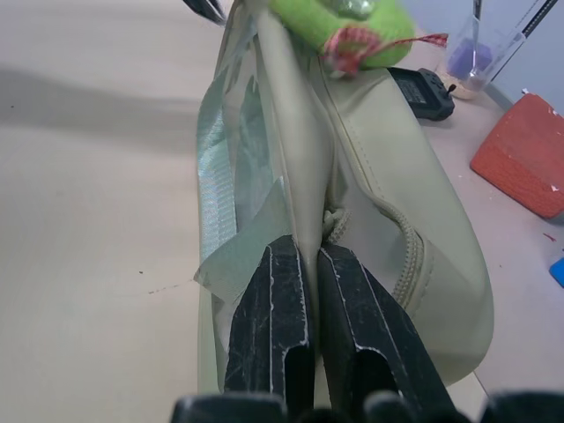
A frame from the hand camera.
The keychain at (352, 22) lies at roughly 6in from the camera.
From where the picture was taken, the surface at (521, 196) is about 18in away.
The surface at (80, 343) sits 8in from the camera.
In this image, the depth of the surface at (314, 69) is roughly 6in.
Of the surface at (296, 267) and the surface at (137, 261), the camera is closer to the surface at (296, 267).
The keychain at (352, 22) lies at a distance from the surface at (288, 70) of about 2in.
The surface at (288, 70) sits 5in from the camera.
